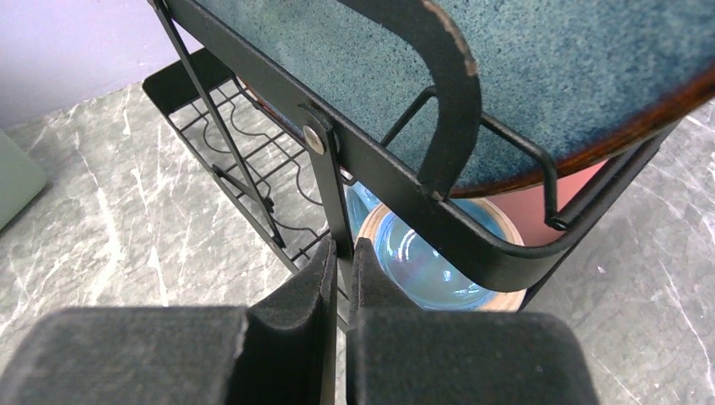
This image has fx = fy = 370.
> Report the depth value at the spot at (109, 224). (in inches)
14.4 in
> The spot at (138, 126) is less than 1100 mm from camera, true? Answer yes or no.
yes
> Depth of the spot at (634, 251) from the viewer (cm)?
31.5 cm
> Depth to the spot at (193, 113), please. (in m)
0.442 m
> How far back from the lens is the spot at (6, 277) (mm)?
339 mm
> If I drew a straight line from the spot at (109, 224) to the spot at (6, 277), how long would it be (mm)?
95 mm
